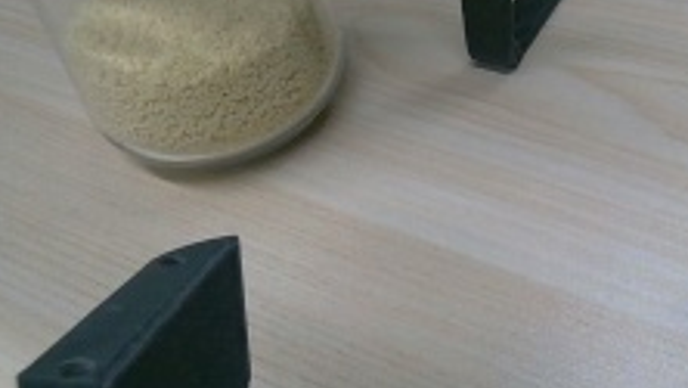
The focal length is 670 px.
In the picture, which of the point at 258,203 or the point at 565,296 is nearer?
the point at 565,296

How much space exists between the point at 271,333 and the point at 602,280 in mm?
51

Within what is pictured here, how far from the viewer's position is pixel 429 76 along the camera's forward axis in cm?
14.2

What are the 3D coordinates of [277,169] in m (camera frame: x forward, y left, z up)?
(0.131, 0.012, 0.004)

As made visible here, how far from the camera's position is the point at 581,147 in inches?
4.66

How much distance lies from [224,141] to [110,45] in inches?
0.91

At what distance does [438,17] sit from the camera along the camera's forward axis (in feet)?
0.516

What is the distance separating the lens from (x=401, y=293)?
10.5 centimetres

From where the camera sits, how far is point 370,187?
0.123 meters

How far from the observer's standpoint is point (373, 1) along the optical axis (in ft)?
0.550

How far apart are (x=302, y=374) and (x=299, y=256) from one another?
0.89 inches

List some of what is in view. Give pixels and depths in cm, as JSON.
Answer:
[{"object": "grain jar", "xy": [187, 7], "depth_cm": 11.0}]

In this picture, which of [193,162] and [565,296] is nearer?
[565,296]

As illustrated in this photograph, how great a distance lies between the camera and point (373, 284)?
0.107 metres

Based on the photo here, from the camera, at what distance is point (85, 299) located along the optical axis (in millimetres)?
118

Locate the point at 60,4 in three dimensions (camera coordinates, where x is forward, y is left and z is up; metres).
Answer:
(0.113, 0.043, 0.029)

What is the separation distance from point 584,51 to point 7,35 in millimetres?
146

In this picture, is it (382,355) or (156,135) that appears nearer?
(382,355)
